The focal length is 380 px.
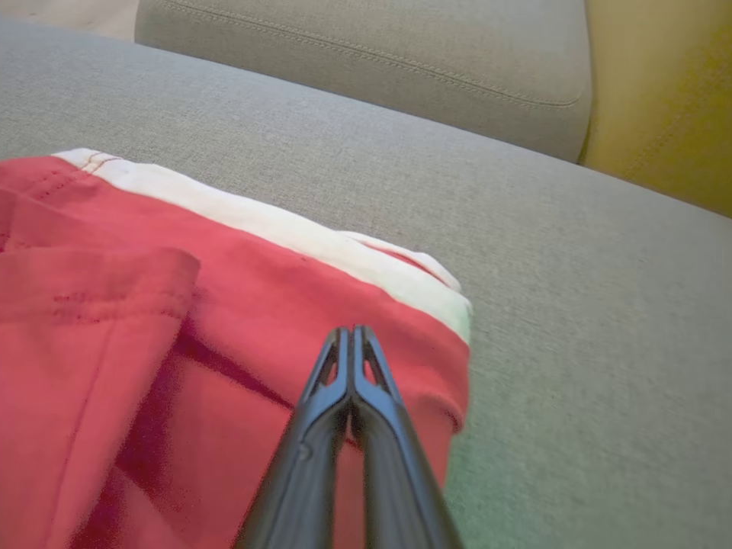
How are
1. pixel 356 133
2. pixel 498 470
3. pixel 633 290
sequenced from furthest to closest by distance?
pixel 356 133
pixel 633 290
pixel 498 470

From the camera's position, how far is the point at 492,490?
0.458 feet

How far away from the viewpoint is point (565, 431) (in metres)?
0.15

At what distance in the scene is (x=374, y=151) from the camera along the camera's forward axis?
26.3cm

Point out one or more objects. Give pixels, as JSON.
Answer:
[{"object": "red cloth", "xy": [86, 342]}]

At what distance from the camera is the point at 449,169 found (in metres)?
0.26

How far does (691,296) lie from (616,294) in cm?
4.6

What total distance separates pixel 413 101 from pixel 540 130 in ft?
0.46

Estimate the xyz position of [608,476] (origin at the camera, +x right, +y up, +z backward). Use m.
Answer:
(0.097, -0.080, -0.147)

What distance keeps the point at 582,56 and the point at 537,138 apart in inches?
4.45

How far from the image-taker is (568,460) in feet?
0.49

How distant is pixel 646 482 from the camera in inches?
5.77

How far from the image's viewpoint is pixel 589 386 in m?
0.17

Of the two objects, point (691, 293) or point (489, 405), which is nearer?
point (489, 405)

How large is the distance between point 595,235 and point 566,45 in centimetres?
33.1

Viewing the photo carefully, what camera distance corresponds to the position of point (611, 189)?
0.861 feet

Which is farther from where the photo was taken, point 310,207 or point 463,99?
point 463,99

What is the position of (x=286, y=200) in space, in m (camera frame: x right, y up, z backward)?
(-0.047, 0.043, -0.222)
